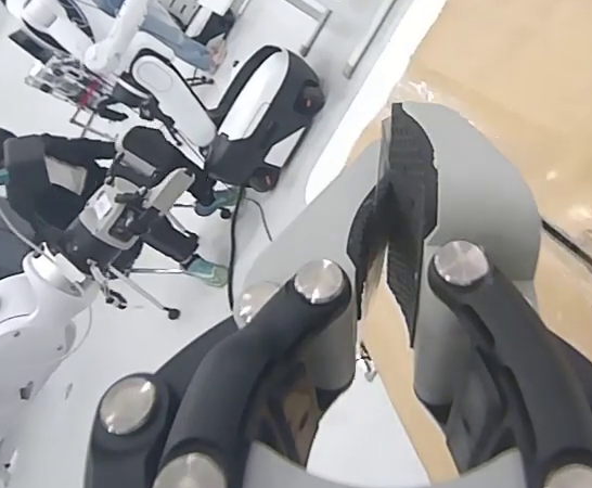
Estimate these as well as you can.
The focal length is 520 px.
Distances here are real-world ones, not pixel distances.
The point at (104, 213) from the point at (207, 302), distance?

I get 7.0 ft.

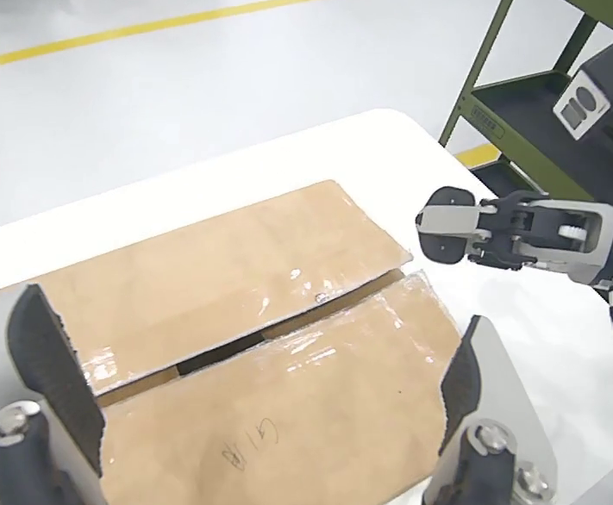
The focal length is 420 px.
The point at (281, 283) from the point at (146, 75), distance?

I get 6.3 ft.

